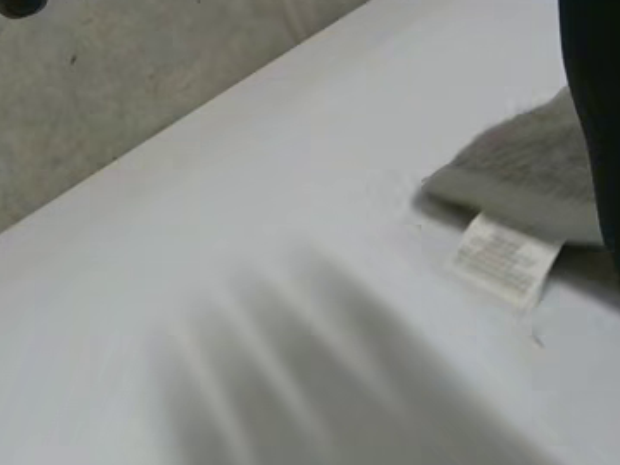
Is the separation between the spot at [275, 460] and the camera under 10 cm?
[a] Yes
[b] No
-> [b]
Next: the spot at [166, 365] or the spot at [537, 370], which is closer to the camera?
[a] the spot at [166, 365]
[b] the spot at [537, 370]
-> [b]
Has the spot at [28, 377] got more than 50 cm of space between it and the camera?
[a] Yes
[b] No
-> [b]
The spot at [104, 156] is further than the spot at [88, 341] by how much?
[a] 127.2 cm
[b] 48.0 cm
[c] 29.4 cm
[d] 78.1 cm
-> [c]
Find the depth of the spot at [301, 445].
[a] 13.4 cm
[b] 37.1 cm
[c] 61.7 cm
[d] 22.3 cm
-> [d]
